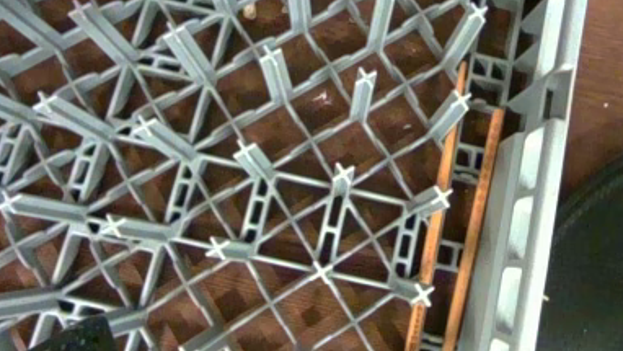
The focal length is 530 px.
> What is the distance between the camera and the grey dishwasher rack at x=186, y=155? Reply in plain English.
Estimated at 14.2 inches.
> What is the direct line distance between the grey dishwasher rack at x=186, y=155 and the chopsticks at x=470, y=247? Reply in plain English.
Approximately 7.7 inches.
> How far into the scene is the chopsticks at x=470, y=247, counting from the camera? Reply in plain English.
I'd estimate 13.3 inches.
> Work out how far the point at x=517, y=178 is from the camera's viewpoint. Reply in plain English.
11.8 inches, roughly.
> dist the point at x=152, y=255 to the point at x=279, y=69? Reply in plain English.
About 5.8 inches, straight-line.
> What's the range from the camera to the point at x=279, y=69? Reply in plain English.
Looks like 12.7 inches.
